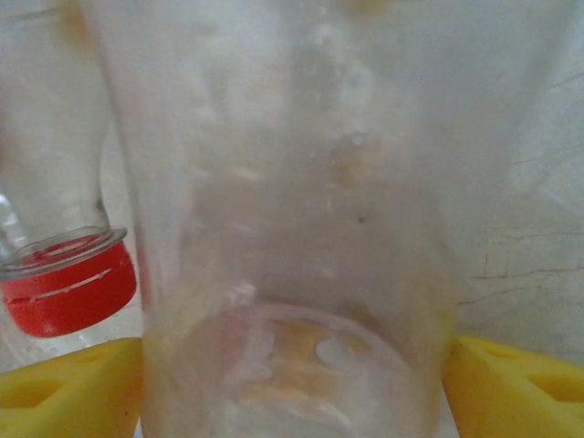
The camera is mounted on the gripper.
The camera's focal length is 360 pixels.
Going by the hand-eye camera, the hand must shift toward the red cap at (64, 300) up.
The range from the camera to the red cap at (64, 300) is 0.08 m.
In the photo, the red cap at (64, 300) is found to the left of the gripper.
